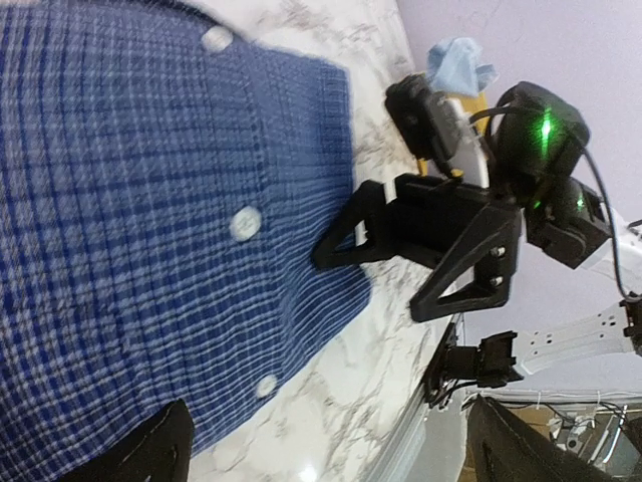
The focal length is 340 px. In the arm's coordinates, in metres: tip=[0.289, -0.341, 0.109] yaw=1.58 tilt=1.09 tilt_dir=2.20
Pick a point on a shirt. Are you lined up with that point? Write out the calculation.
Shirt: pixel (130, 222)
Going straight down, the gripper lands at: (202, 386)
Offset right in the picture ~ -0.034 m
Offset up in the picture ~ 0.064 m
Picture right, in the arm's axes = (cos(yaw), sin(yaw)) = (cos(1.58), sin(1.58)) = (-0.009, 1.000)
Picture up, in the arm's axes = (-sin(yaw), cos(yaw)) = (-1.000, -0.009)
Move = offset right * picture right + offset up * picture up = -0.034 * (-0.009, 1.000) + 0.064 * (-1.000, -0.009) = (-0.064, -0.035) m
Goal = tip + move = (0.289, -0.341) + (-0.064, -0.035) = (0.225, -0.376) m
Distance to move = sqrt((-0.064)**2 + (-0.035)**2) = 0.073 m
Lined up (within 0.02 m)? 0.073 >= 0.02, so no
